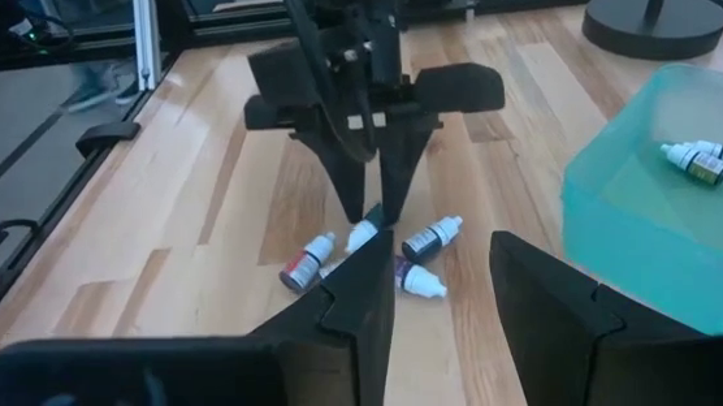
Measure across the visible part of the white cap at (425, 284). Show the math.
True size ≈ 2.7 cm
Edges: (407, 275), (445, 294)
Size in the image = √((445 - 407)² + (294 - 275)²) = 42 px
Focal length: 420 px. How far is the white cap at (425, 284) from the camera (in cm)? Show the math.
Depth = focal length × true size / size in the image = 420 × 2.7 / 42 = 27.0 cm
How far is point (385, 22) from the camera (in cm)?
27.2
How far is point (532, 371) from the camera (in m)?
0.081
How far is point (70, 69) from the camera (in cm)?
61.5
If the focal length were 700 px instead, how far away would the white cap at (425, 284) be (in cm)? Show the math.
Depth = focal length × true size / size in the image = 700 × 2.7 / 42 = 45.0 cm
